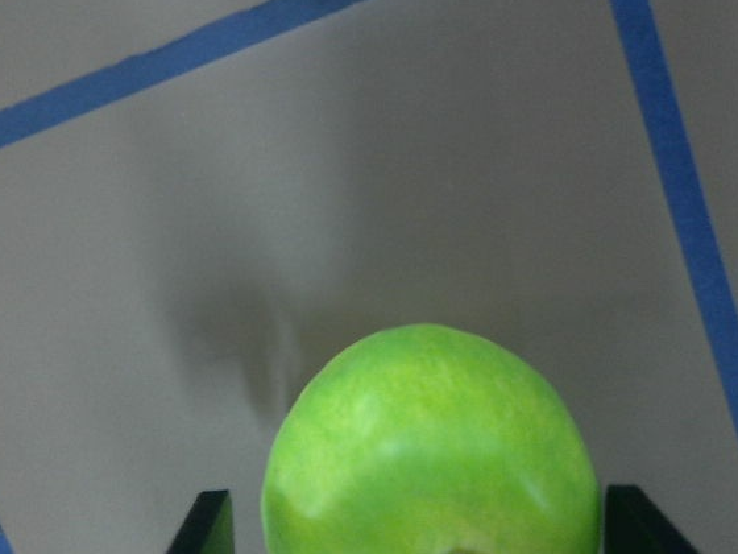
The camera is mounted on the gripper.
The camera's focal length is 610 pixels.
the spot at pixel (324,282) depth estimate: 181 mm.
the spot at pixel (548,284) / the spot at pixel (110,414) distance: 139 mm.
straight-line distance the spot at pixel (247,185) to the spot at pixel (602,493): 142 mm.
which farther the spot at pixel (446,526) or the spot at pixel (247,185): The spot at pixel (247,185).
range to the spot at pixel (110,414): 190 mm.
